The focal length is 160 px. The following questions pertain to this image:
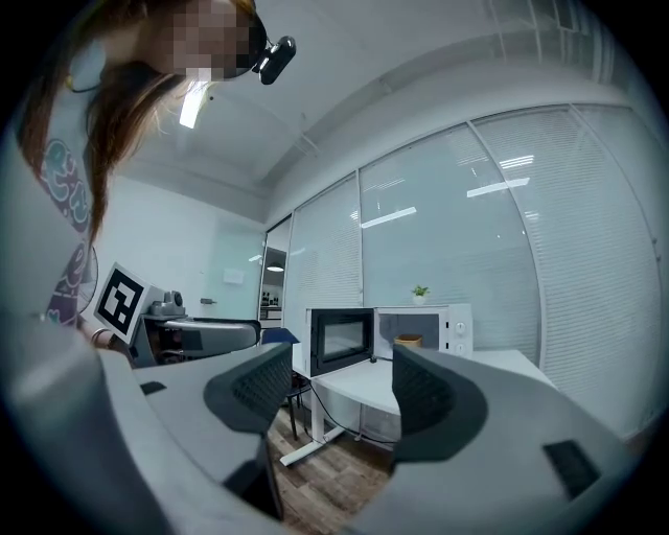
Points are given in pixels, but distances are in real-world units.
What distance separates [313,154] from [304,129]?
15.47 inches

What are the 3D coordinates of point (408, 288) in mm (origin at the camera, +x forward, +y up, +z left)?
(923, -129, -440)

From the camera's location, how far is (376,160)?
1.29 metres

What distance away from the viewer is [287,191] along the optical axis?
7.811 ft

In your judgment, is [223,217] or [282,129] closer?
[282,129]

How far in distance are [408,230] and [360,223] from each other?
42.7 centimetres

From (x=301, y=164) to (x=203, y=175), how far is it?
1.75m

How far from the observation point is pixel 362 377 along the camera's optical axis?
0.48 metres

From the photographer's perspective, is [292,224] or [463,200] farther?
[292,224]

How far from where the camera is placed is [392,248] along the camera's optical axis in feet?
3.44

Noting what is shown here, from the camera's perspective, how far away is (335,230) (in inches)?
58.28

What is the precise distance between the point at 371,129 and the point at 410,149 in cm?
69.1

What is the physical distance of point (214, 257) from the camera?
202.6cm

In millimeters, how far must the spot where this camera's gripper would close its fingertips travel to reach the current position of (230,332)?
95

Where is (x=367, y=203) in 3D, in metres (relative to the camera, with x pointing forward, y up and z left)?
(1.276, 0.554, -0.259)

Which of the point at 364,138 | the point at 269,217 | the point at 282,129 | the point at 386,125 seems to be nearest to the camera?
the point at 386,125

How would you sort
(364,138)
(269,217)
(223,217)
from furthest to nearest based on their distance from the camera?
(269,217) → (223,217) → (364,138)

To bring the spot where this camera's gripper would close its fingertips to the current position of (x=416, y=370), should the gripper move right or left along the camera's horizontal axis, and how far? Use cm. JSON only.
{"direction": "right", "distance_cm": 4.7}

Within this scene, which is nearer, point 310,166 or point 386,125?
point 386,125

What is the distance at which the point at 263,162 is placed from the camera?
2347 millimetres

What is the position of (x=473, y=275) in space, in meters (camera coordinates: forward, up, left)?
(0.686, -0.038, -0.722)

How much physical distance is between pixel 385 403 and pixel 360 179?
5.285ft

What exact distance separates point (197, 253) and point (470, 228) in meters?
3.01

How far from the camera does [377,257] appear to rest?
111.2 centimetres

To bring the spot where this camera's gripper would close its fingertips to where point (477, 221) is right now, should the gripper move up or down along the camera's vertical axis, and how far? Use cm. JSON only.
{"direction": "up", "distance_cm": 32.0}

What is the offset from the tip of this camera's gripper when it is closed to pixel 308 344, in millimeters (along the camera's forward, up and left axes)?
(379, -198, 85)

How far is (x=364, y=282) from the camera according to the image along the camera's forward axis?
3.769 feet
